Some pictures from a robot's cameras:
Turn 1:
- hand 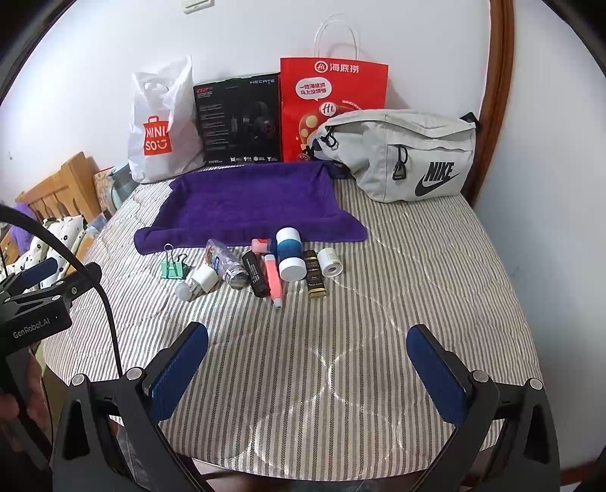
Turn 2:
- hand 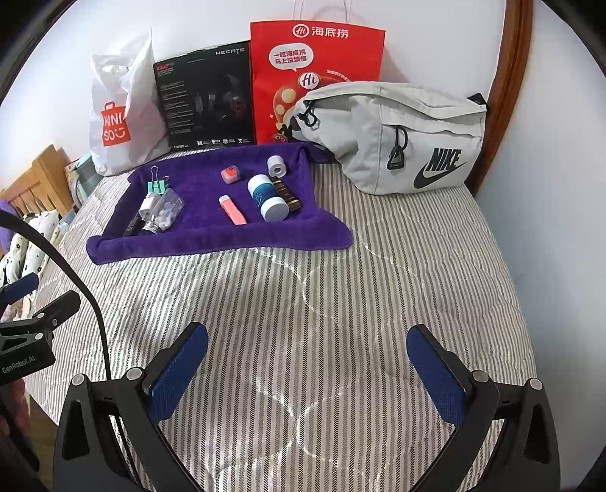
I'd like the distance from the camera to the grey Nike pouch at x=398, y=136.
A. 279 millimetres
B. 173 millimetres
A.
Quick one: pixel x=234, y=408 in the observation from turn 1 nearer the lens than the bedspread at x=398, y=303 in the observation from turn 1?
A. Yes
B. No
A.
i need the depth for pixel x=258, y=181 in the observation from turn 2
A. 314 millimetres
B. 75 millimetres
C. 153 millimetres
A.
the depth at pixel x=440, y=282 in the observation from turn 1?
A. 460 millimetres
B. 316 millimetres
B.
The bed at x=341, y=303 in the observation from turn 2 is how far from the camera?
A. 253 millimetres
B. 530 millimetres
A.
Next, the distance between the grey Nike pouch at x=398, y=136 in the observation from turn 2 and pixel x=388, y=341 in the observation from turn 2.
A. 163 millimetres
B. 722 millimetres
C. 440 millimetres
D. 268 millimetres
D.
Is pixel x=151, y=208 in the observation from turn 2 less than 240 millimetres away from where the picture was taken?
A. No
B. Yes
A.
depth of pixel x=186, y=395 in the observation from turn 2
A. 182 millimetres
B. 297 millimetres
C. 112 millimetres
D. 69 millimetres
A.
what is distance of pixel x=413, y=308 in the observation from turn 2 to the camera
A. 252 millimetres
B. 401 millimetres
A.
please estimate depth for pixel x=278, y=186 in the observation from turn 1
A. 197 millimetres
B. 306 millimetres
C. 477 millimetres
C.
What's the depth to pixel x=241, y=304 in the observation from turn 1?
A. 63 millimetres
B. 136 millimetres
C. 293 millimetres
C.
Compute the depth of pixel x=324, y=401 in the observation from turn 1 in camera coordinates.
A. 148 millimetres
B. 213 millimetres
B.
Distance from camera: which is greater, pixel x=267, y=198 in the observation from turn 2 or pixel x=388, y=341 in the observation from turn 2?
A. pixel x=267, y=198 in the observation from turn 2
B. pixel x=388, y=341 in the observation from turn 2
A.
